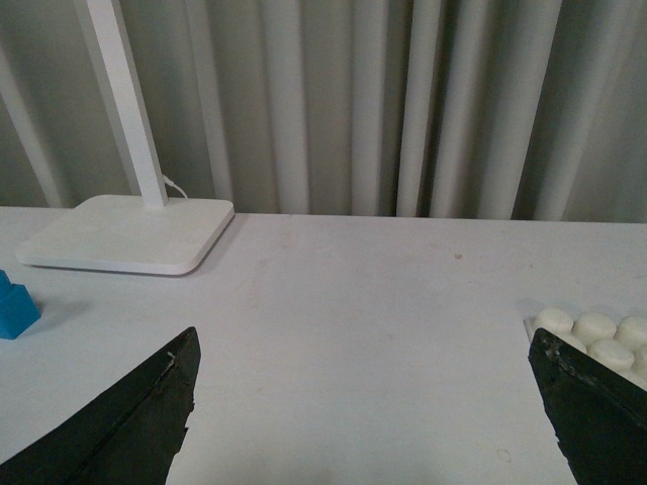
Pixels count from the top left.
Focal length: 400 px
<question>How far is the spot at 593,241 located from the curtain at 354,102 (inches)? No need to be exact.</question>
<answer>approximately 13 inches</answer>
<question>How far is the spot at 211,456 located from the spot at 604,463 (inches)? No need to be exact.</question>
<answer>approximately 10 inches</answer>
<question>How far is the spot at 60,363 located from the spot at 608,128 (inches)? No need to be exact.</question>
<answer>approximately 26 inches</answer>
